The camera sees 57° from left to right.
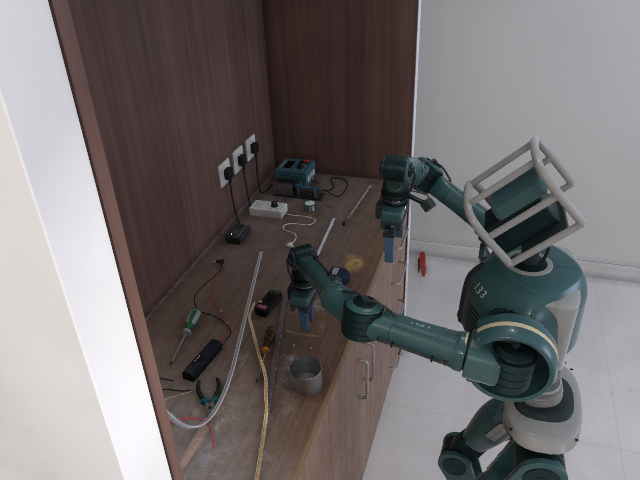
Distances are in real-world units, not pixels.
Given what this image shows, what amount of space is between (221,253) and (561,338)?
116.1 cm

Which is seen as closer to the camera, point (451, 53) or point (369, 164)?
point (369, 164)

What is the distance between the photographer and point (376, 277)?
1.920 m

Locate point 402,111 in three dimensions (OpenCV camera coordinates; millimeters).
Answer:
(320, -499, 2298)

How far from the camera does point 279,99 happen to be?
2.426 metres

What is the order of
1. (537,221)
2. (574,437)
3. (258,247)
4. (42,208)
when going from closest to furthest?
1. (42,208)
2. (537,221)
3. (574,437)
4. (258,247)

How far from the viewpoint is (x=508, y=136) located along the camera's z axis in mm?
3181

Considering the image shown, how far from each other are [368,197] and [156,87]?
0.984 m

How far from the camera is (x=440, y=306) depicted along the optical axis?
3.258 meters

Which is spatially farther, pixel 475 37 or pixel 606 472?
pixel 475 37

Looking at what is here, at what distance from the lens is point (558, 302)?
1.199 metres

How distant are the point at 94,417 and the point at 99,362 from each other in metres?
0.066

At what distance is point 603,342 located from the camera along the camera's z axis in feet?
9.718

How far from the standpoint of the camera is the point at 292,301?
1.519 metres

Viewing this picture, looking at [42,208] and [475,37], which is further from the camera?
[475,37]

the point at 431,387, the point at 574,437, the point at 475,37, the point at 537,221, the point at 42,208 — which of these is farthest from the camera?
the point at 475,37

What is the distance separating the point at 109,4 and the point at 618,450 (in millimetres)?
2441

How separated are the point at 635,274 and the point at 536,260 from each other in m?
2.466

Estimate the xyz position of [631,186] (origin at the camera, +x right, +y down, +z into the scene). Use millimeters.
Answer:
(1644, -282, 3123)

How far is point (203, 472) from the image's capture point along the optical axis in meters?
1.271

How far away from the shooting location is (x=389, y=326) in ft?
3.977

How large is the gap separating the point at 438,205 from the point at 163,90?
217.5cm

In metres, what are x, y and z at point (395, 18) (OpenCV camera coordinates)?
(0.272, -0.797, 2.130)
